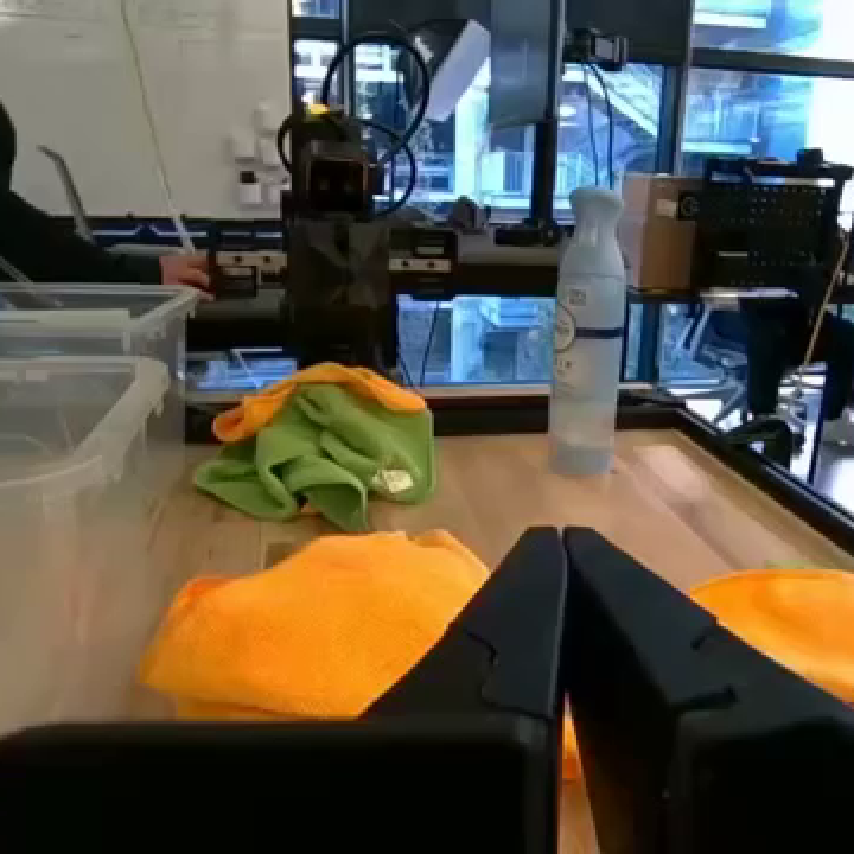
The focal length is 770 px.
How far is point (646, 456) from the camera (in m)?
0.743
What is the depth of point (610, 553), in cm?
9.6
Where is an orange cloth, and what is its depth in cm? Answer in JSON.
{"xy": [236, 425], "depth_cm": 64.1}
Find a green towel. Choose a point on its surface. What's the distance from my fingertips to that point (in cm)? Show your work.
Where the fingertips would meet: pixel (572, 562), depth ≈ 10.9 cm
Green towel: pixel (342, 449), depth ≈ 59.9 cm
Forward = object depth - fingertip depth = 59.9 - 10.9 = 49.0 cm
Right of the fingertips ≈ -13.0 cm
Down from the fingertips ≈ -0.4 cm
Straight-line distance = √(forward² + right² + down²) = √(49.0² + (-13.0)² + (-0.4)²) = 50.7 cm
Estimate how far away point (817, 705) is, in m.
0.060
